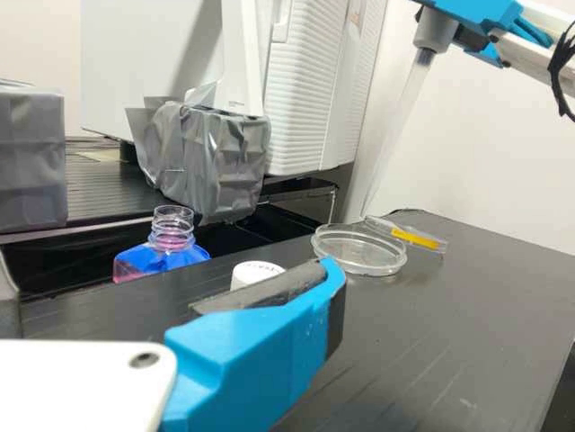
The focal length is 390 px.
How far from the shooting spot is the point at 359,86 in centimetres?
68.8

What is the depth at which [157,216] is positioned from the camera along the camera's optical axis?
1.106 ft

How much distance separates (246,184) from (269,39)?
177 mm

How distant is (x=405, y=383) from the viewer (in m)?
0.22

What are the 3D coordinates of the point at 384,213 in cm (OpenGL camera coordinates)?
(19.7, 0.5, -79.4)

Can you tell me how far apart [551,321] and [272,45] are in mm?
405

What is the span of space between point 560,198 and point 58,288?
0.71 meters

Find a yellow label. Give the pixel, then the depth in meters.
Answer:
[409,237], 0.450 meters

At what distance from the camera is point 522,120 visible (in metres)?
0.63

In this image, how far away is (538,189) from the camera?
24.84 inches

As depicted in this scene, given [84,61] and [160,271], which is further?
[84,61]

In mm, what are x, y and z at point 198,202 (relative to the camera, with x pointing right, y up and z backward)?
(-102, 16, -449)

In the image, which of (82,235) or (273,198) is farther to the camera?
(273,198)

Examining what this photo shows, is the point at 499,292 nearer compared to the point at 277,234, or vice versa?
the point at 499,292

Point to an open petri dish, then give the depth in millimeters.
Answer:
[359,248], 404 millimeters

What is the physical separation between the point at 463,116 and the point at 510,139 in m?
0.09

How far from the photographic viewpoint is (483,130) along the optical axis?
66.8 centimetres

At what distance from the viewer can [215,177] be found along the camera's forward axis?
1.425 ft

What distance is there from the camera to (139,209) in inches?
17.22
